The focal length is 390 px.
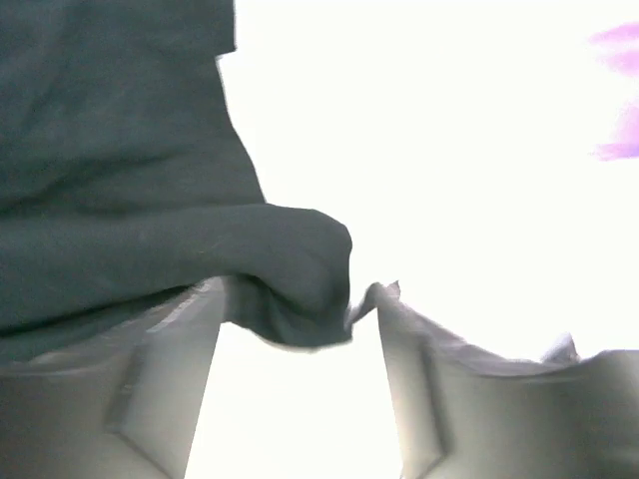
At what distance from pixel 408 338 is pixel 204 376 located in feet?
0.218

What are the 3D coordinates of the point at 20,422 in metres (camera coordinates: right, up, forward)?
(-0.038, -0.023, 0.051)

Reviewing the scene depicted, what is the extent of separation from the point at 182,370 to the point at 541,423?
8.3cm

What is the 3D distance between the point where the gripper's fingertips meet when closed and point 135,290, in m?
0.101

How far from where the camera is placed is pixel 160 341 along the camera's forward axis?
0.087 metres

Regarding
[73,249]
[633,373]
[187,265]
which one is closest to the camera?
[633,373]

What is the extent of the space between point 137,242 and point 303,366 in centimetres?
13.9

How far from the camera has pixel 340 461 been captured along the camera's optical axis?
0.290 metres

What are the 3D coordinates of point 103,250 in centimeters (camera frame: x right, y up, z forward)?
(-10.5, -0.4, 19.6)

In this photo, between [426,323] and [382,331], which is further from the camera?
[382,331]

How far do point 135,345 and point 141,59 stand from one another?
189 mm

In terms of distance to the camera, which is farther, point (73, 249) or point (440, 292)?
point (440, 292)

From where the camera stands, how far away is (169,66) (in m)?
0.222

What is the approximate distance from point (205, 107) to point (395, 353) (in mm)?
191

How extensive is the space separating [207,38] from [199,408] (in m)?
0.210

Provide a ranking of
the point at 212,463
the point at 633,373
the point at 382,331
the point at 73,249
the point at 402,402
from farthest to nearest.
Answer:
the point at 212,463 > the point at 73,249 > the point at 382,331 > the point at 402,402 > the point at 633,373

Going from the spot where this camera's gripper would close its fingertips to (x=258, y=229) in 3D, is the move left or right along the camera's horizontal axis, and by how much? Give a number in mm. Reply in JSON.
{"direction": "left", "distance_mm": 26}

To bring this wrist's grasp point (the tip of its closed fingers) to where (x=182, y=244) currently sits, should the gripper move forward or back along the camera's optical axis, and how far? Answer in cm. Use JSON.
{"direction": "forward", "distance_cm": 6.2}

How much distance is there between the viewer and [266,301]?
0.236 m

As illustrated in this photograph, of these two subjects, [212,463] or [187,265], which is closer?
[187,265]

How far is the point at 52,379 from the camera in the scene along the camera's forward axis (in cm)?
5.2

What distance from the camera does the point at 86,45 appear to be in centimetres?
20.2

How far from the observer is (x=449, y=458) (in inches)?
2.76

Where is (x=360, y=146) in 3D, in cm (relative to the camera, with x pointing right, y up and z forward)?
(3.7, 7.3, 29.6)

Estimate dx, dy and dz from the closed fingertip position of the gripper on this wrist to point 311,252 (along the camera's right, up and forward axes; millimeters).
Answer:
(5, 11, 84)

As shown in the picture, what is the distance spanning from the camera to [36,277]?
0.597ft

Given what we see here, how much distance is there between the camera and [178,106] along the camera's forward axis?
224 mm
